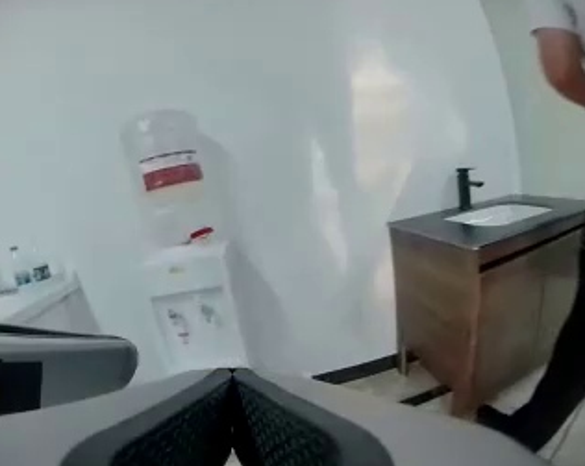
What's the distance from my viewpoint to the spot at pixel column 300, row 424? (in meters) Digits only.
0.070
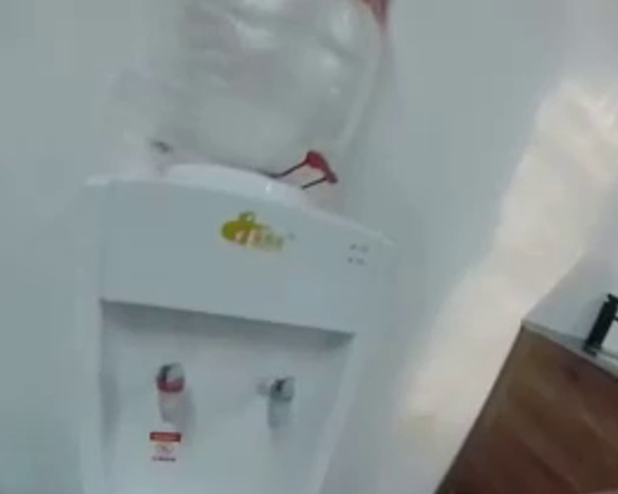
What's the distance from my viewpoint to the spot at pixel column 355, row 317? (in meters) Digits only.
0.349
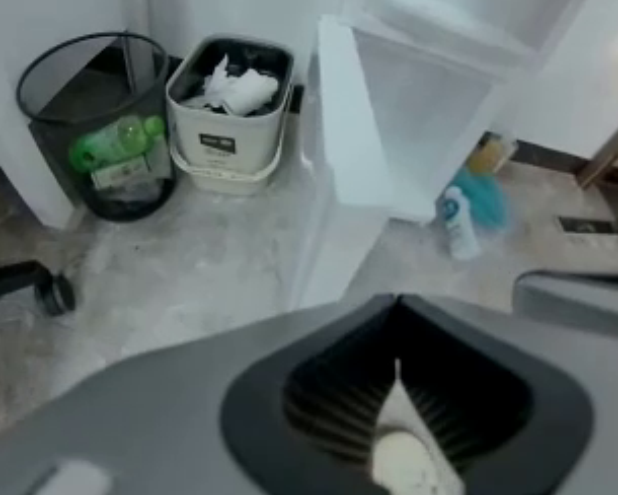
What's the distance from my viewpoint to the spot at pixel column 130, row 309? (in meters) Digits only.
0.520
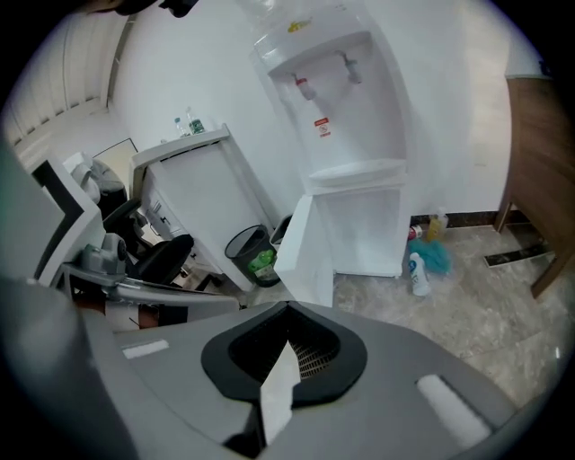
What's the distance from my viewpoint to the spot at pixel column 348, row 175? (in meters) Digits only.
0.287
